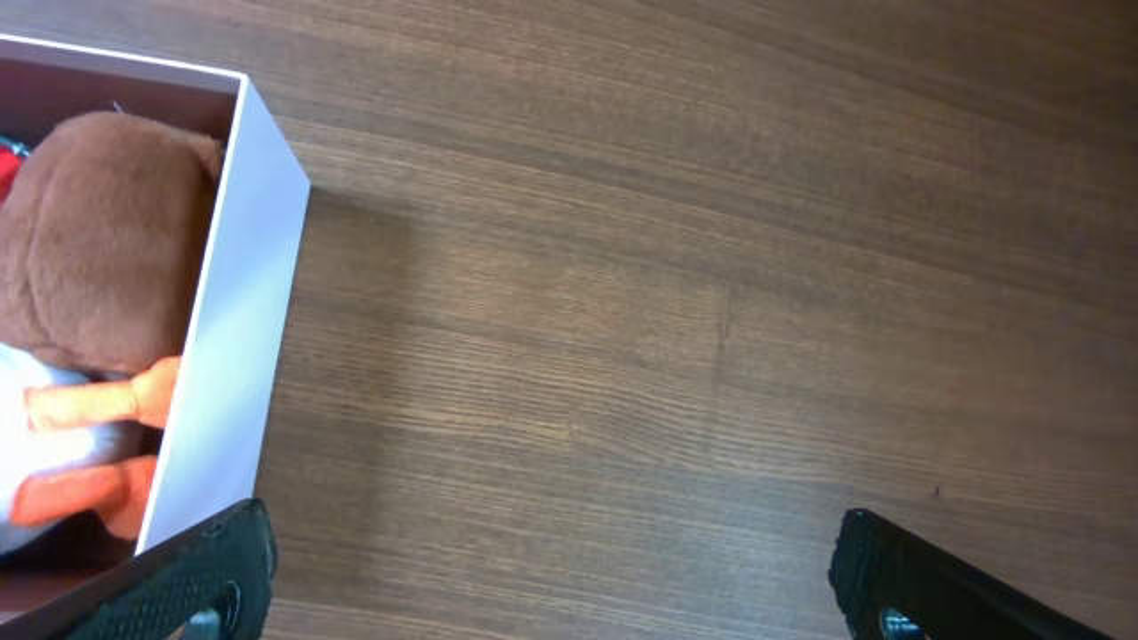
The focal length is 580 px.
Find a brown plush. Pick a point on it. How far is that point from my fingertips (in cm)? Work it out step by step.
Where the fingertips would meet: at (562, 529), depth ≈ 9.5 cm
Brown plush: at (109, 205), depth ≈ 20.1 cm
Forward = object depth - fingertip depth = 20.1 - 9.5 = 10.6 cm
Right of the fingertips ≈ -16.0 cm
Down from the fingertips ≈ -7.5 cm
Total distance = √(forward² + right² + down²) = √(10.6² + (-16.0)² + (-7.5)²) = 20.6 cm
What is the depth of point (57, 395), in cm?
20.3
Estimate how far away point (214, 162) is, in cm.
22.5
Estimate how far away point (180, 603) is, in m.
0.07
